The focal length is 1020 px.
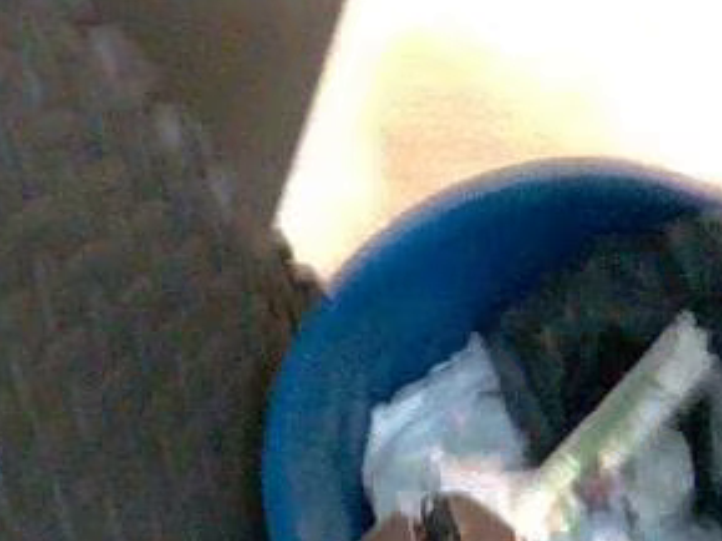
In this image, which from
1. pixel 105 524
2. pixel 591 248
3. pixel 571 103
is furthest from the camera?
pixel 571 103

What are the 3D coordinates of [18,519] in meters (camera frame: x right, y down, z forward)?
(-0.115, 0.083, 0.330)

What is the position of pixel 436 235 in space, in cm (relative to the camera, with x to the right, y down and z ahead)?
(4.2, -1.9, 57.5)

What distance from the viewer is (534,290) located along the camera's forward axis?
0.605 meters

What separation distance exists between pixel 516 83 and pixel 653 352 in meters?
0.409

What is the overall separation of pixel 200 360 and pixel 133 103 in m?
0.127

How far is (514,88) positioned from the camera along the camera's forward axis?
0.909 metres

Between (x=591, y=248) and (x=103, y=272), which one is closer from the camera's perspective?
(x=103, y=272)

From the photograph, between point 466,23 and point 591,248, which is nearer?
point 591,248

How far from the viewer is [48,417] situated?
35.3 cm

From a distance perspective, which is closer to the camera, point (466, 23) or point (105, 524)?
point (105, 524)

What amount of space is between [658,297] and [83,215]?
12.09 inches

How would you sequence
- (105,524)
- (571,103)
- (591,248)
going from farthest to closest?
(571,103) > (591,248) > (105,524)

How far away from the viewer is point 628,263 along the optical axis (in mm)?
548

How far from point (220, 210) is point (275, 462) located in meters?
0.131

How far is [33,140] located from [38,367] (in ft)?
0.260

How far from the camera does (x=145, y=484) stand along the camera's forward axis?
16.58 inches

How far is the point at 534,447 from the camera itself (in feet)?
2.002

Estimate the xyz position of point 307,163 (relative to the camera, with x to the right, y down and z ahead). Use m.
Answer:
(-0.049, -0.095, 0.924)

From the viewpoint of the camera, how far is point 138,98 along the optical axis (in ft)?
1.418

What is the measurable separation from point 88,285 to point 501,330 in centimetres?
29.6

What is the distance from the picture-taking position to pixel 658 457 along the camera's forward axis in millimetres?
592

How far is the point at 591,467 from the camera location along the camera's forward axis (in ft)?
1.919
